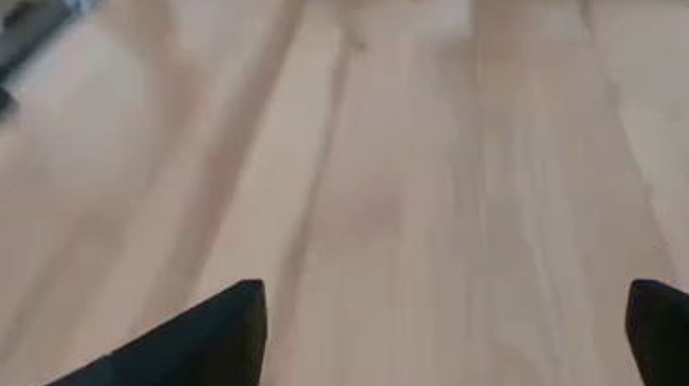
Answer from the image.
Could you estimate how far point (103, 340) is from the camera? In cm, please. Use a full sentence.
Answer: From the viewpoint of this photo, point (103, 340) is 27.2 centimeters away.
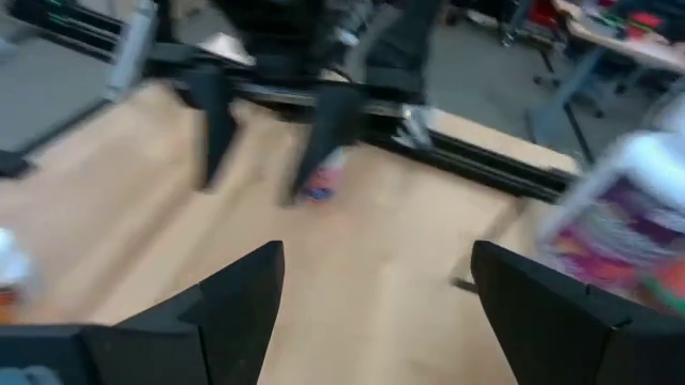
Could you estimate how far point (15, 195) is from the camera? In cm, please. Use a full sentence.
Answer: From the viewpoint of this photo, point (15, 195) is 35.4 centimeters away.
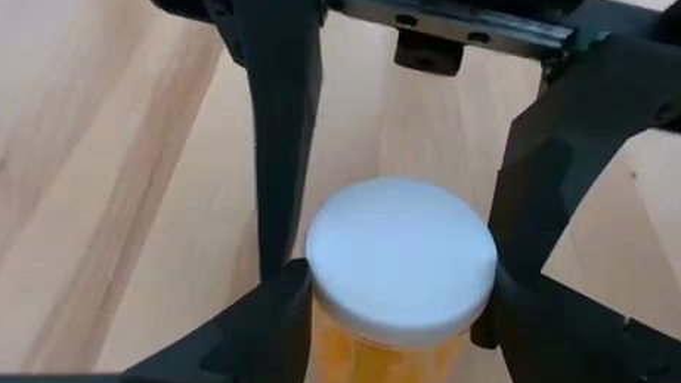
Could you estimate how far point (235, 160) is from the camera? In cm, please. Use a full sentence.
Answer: From the viewpoint of this photo, point (235, 160) is 22.7 centimeters away.
